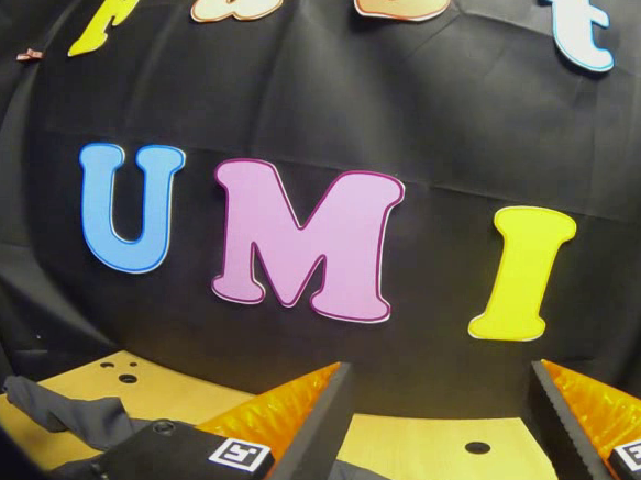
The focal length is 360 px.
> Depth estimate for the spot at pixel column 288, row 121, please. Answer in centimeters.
63
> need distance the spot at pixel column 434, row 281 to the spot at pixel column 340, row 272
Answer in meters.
0.17
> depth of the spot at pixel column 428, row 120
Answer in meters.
0.58
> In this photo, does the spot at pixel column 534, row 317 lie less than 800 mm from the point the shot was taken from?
Yes
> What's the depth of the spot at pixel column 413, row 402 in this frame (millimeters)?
711
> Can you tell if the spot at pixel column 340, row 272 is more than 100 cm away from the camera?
No
